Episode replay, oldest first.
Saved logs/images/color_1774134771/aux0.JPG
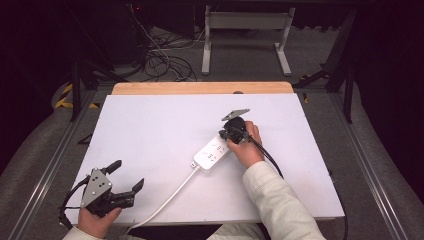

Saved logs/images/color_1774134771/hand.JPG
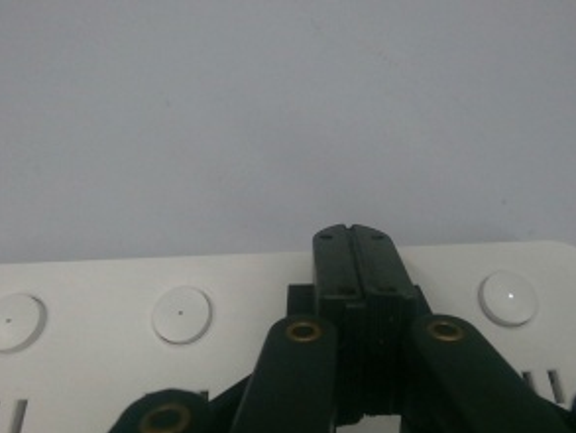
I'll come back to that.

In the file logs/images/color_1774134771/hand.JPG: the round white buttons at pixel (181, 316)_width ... 14 millimetres
